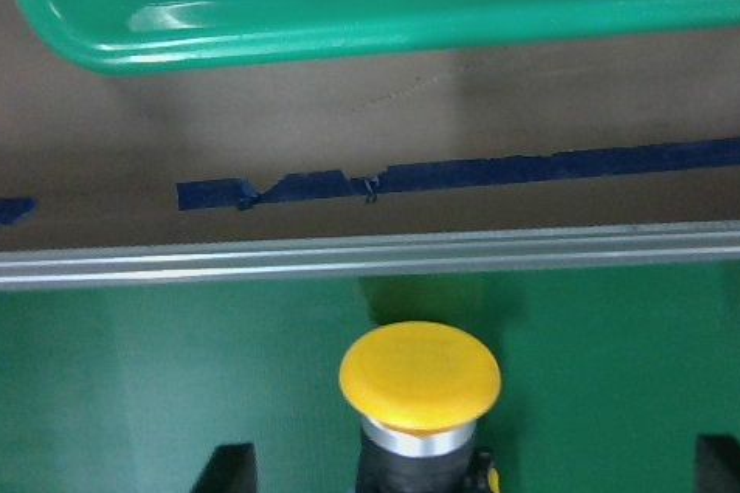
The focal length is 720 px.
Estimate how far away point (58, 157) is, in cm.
25.4
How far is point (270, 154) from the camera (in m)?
0.253
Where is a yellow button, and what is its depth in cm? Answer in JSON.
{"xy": [419, 377], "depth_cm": 18.8}
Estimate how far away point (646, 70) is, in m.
0.247
